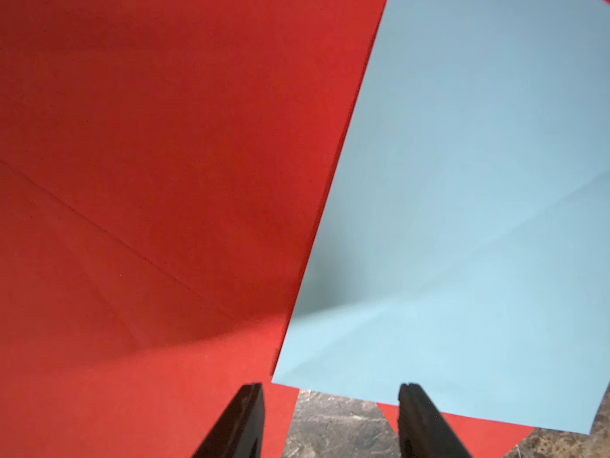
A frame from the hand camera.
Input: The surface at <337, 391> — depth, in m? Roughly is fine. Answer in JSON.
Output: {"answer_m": 0.13}
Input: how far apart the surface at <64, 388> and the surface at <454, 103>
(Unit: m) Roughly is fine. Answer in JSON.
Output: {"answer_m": 0.18}
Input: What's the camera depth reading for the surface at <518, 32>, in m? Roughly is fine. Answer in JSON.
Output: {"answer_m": 0.12}
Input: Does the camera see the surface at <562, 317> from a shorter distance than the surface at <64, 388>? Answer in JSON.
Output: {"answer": false}
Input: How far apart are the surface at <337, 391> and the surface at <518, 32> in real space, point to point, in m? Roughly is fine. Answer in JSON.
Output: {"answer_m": 0.16}
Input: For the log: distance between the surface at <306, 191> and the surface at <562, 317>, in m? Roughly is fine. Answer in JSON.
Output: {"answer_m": 0.15}
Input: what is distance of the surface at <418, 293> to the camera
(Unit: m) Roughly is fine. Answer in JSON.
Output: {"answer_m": 0.13}
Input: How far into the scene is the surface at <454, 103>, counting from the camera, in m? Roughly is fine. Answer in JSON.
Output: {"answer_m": 0.12}
